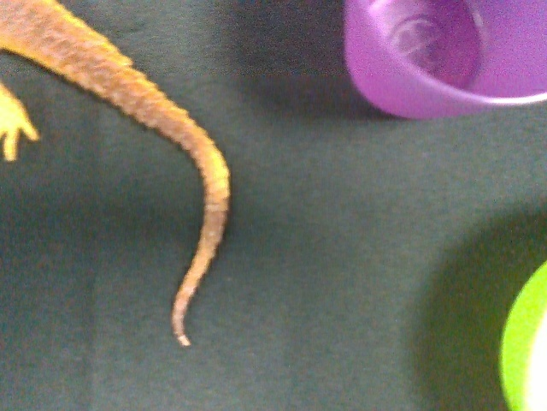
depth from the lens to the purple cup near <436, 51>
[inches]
8.1 inches
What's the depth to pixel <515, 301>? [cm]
20.5 centimeters
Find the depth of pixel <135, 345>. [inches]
8.3 inches
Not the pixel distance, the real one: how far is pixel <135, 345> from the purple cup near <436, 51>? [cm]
16.8 centimeters
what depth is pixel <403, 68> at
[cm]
12.6 centimeters
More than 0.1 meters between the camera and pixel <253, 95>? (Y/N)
Y
